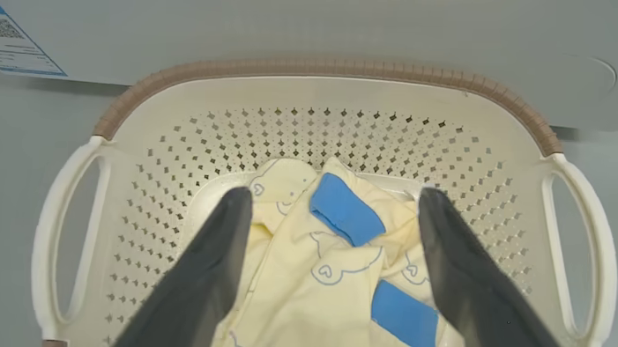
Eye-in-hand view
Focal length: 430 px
From where the picture was taken, the spot at pixel [73, 166] is about 0.26 m away.
In camera coordinates, the spot at pixel [204, 2] has a depth of 0.28 m.
The distance between the camera and the spot at pixel [447, 340] comes out to 0.33 m.
